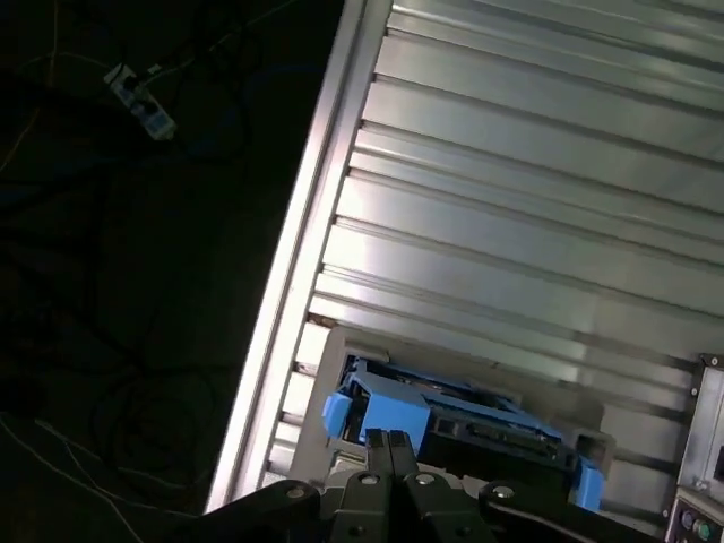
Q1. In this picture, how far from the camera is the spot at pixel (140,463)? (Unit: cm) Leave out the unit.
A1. 117.7

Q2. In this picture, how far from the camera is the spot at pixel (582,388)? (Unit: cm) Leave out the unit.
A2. 34.5

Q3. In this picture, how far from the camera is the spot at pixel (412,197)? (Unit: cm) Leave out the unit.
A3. 35.4

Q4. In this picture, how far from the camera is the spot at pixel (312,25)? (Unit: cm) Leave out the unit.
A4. 121.4

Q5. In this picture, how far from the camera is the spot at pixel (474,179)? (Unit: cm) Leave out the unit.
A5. 35.5

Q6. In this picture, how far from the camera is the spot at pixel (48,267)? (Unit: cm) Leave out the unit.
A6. 118.5

